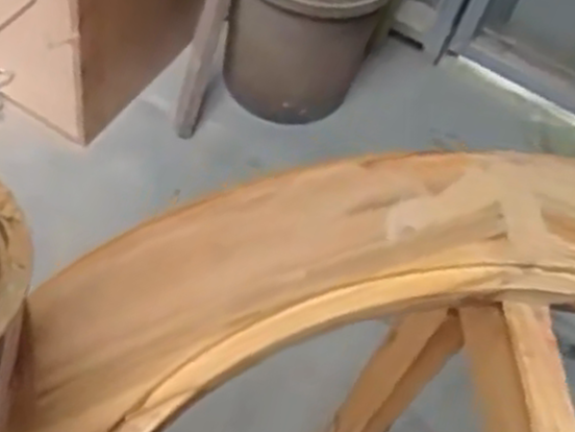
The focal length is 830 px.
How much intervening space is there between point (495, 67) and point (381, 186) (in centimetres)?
152.6

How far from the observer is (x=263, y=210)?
1.591 feet

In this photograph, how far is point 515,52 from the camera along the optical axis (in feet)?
6.255

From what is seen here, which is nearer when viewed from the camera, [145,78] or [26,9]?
[145,78]

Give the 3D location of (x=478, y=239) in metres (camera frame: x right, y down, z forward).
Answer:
(0.109, 0.013, 0.504)

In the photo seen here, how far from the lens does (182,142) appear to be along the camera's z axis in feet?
5.723

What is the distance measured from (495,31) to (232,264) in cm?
156.9

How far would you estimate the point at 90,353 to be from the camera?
1.380ft

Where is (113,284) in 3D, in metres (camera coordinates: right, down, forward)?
(-0.096, 0.038, 0.448)

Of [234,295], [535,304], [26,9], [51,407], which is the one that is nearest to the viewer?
[51,407]

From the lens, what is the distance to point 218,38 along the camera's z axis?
184.4cm

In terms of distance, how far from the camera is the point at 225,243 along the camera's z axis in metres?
0.470

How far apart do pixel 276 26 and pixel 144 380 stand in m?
1.235

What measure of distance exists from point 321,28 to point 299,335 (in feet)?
3.814

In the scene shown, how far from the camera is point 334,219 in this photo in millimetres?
493

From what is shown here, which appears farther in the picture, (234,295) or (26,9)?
(26,9)

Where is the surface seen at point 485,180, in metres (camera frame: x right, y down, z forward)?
(0.119, -0.022, 0.527)

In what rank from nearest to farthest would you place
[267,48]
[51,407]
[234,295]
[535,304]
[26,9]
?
[51,407] → [234,295] → [535,304] → [267,48] → [26,9]

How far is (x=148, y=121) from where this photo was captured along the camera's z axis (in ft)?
5.796

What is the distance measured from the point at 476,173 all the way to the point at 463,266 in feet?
0.210

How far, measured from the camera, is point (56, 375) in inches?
16.22

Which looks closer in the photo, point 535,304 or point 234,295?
point 234,295

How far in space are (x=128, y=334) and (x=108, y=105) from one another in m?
1.426
